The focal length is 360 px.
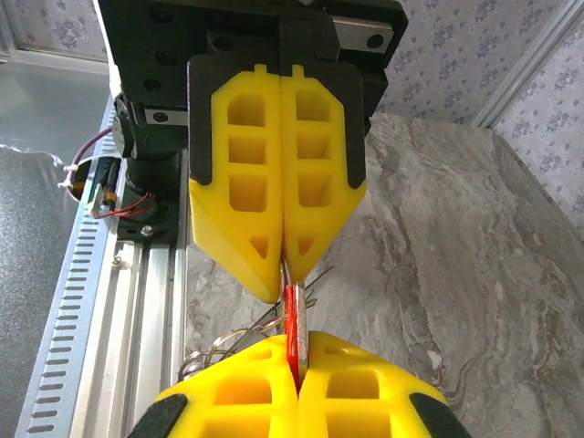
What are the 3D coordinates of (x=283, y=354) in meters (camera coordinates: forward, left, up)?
(0.080, 0.002, -0.030)

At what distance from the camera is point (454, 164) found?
72.0cm

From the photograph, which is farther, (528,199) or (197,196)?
(528,199)

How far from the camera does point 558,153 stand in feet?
2.43

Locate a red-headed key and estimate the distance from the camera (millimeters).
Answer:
(295, 315), 83 millimeters

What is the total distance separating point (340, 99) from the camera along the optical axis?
10.7 cm

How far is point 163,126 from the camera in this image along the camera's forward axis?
15.5 cm

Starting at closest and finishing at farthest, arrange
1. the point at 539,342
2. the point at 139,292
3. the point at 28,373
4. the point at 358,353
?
the point at 358,353, the point at 28,373, the point at 139,292, the point at 539,342

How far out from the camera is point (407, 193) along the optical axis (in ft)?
2.03

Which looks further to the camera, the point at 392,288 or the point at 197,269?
the point at 392,288

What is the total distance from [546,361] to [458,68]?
0.62 meters

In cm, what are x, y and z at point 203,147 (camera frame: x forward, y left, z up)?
(9.4, 2.4, 1.9)

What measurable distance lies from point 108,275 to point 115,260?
0.02 metres

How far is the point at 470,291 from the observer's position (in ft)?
1.68

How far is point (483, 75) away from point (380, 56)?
0.83 meters

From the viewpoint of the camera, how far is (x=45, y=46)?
0.61m

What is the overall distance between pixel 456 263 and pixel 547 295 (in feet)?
0.51

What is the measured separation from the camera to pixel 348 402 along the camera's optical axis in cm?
6.1
